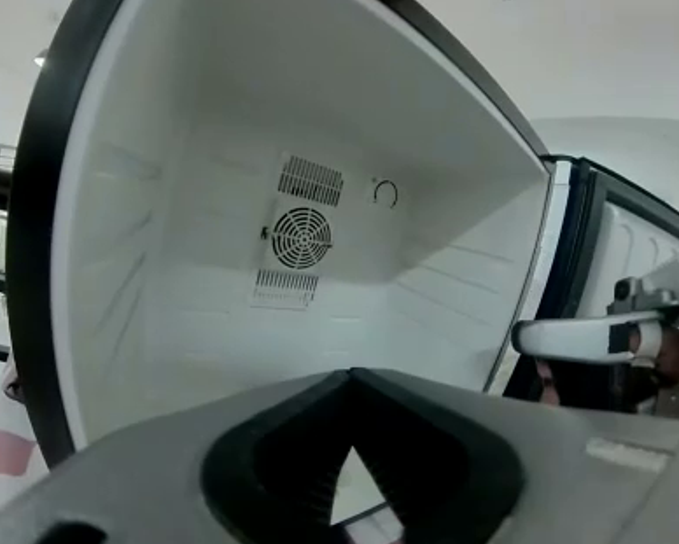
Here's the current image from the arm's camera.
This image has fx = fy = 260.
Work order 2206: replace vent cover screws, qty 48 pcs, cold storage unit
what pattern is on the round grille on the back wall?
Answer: Concentric rings of slots
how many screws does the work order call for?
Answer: 48 pcs
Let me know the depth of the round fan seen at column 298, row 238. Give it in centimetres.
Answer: 35.4
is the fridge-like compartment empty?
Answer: Yes, there's nothing stored inside it.
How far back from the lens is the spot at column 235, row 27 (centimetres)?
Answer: 11.7
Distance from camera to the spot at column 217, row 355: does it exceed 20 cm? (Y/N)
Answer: Y
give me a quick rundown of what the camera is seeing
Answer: The camera is looking into an empty white fridge-like compartment with dark outer edges and its door open on the right. A vented panel with a round grille is on the back wall. Dark gripper jaws fill the bottom of the view, and a white and black device is at the right.
